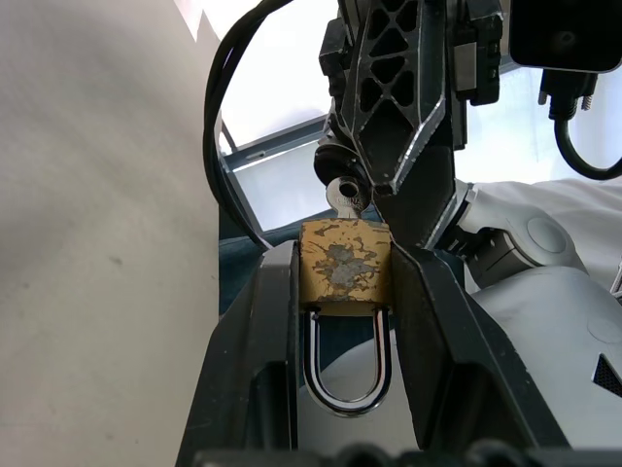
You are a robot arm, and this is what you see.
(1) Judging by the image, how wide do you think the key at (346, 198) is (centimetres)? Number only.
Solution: 1.2
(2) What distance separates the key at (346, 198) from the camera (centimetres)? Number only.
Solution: 10.8
